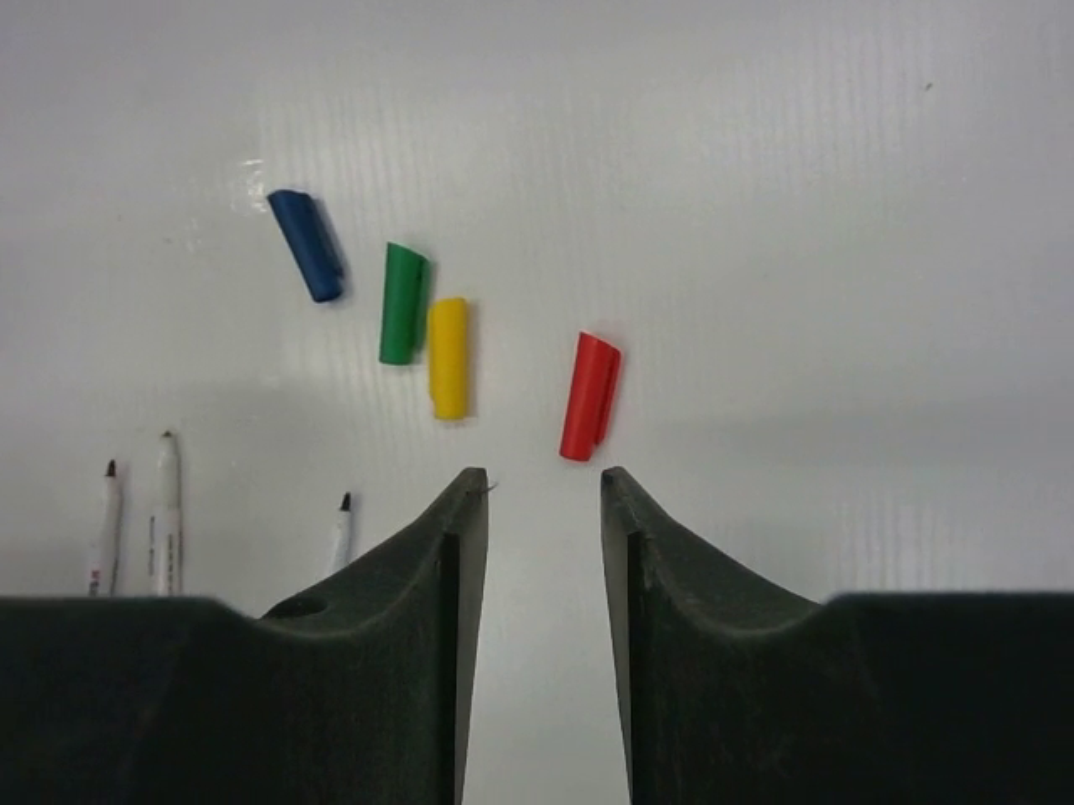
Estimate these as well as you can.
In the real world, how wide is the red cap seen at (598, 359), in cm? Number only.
1.4

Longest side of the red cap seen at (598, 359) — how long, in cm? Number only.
3.9

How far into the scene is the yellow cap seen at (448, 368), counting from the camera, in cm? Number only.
22.5

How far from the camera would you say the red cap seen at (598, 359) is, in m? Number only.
0.213

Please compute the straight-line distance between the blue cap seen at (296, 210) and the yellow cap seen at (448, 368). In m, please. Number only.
0.079

